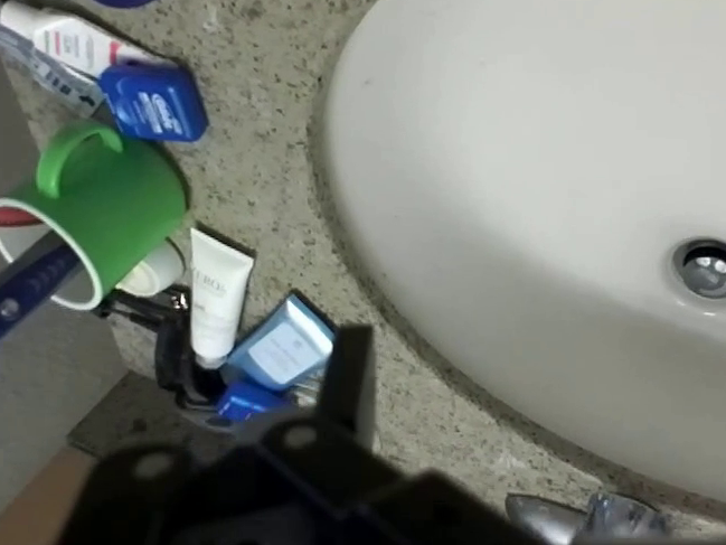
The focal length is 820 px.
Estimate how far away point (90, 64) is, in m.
0.47
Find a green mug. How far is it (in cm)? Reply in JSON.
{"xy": [102, 195], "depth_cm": 46.9}
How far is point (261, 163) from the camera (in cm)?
47.3
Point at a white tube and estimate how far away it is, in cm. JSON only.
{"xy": [222, 268], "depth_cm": 53.9}
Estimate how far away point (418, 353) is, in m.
0.53
